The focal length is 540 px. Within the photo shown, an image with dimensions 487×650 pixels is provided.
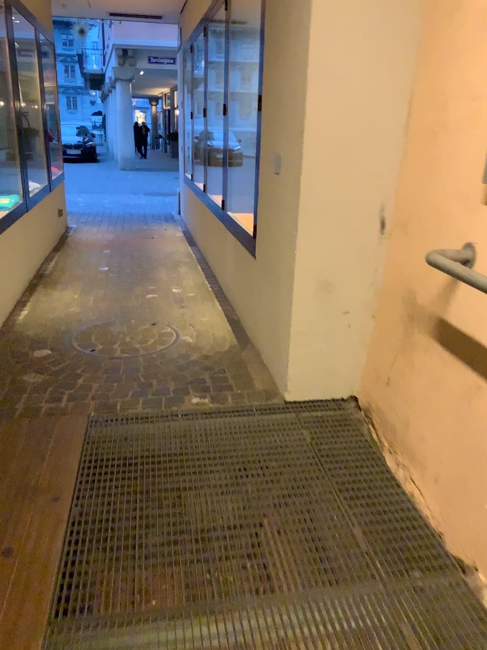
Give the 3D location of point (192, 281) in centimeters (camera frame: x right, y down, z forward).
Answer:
(-42, -30, 451)

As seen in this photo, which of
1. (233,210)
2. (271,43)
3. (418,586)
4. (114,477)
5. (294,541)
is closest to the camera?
(418,586)

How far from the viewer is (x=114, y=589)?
5.06ft

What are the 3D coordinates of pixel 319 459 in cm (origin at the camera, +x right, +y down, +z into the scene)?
(31, 57, 216)

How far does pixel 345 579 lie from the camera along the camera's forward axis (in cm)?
159

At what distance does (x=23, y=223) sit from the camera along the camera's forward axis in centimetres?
411

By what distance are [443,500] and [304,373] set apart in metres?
0.89

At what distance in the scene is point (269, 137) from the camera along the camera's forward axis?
258 cm

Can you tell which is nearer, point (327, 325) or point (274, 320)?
point (327, 325)

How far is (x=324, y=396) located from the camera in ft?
8.63

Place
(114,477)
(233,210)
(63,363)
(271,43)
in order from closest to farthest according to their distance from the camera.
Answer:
(114,477), (271,43), (63,363), (233,210)

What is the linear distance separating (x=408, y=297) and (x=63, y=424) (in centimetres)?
157

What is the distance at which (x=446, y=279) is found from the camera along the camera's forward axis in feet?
6.31

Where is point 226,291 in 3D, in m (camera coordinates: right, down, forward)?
(-0.13, -0.20, 4.17)

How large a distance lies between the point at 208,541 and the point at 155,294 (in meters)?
2.62

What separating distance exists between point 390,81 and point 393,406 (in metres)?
1.33

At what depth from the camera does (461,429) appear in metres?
1.76

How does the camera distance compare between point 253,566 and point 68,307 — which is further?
point 68,307

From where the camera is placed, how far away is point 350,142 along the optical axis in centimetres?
225

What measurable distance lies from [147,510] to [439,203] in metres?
1.51

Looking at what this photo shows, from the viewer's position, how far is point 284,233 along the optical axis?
2492 mm

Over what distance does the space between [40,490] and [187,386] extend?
96 centimetres

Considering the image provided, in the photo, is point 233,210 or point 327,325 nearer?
point 327,325
